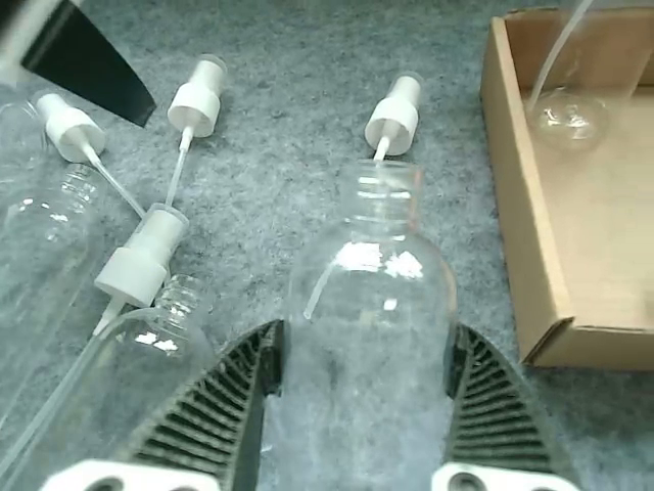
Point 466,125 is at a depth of 24 cm.
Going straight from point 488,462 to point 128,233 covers 19 cm.
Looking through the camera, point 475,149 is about 23 cm away.
